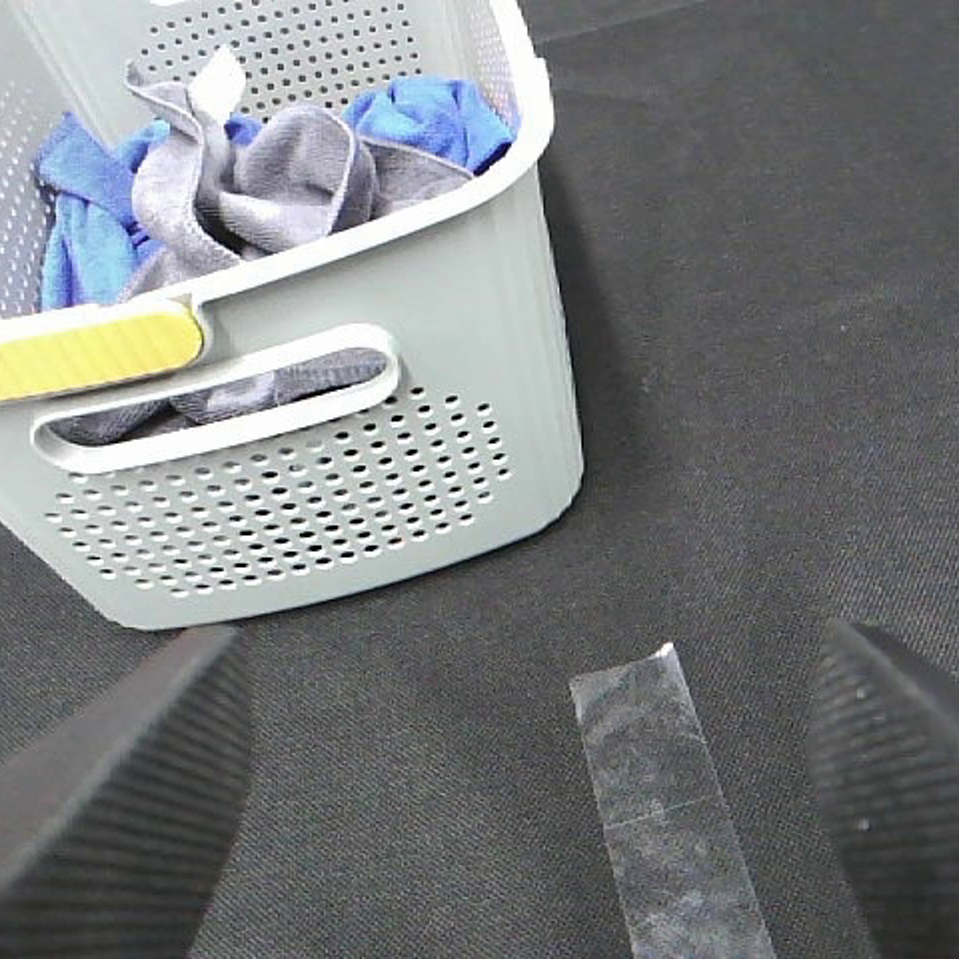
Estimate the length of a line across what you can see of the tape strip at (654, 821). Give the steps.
Physical size ≈ 4.6 cm
Opposite edges: (603, 838), (725, 799)
Size in pixels = √((725 − 603)² + (838 − 799)²) = 128 px
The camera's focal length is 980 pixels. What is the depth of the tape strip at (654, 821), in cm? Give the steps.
Depth = focal length × physical size ÷ size in pixels = 980 × 4.6 ÷ 128 = 35.2 cm
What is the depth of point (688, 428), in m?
0.464
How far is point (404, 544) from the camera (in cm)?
40.7
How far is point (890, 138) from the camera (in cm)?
57.3
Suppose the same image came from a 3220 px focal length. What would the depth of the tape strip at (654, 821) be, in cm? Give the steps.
Depth = focal length × physical size ÷ size in pixels = 3220 × 4.6 ÷ 128 = 115.7 cm
